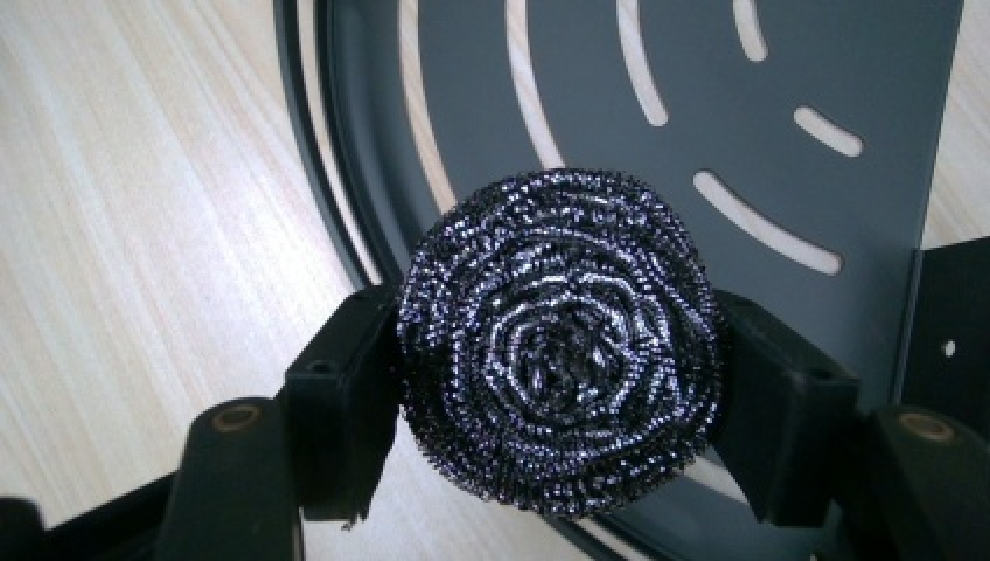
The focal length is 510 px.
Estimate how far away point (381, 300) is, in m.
0.085
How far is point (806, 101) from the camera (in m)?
0.171
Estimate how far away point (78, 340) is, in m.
0.191
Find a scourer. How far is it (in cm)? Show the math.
Location: (561, 323)
Opposite edges: (553, 172), (569, 515)
Span in the image = √((569 - 553)² + (515 - 172)²) = 343 px
Physical span ≈ 4.8 cm
Depth = focal length × physical span / span in the image = 510 × 4.8 / 343 = 7.1 cm
